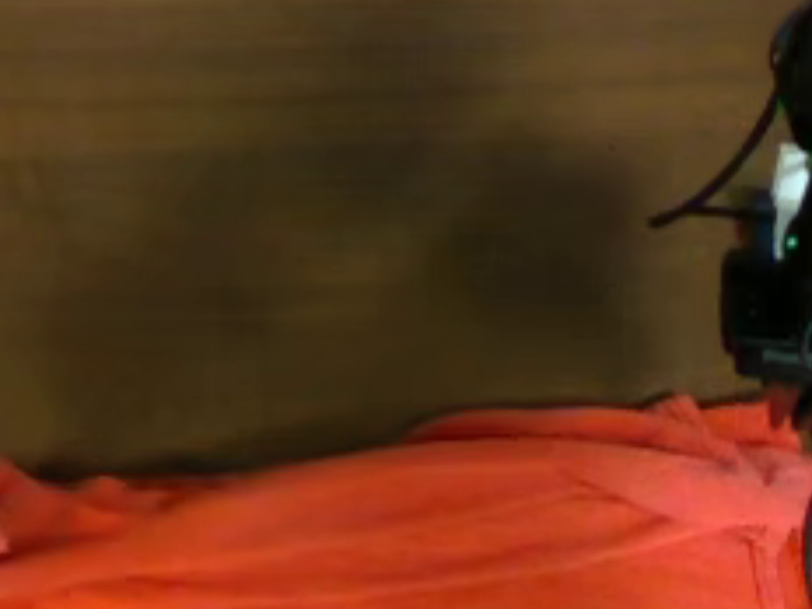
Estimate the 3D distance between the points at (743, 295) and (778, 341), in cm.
3.3
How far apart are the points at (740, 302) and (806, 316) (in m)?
0.035
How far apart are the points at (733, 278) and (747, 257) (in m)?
0.018
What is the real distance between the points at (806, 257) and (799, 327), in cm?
4.2
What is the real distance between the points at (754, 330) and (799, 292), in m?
0.029
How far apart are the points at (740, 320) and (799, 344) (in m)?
0.031
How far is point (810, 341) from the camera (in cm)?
78.6
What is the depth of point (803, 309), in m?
0.782
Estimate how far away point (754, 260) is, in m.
0.821
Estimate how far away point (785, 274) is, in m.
0.788
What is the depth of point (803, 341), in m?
0.786
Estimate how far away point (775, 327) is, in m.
0.792
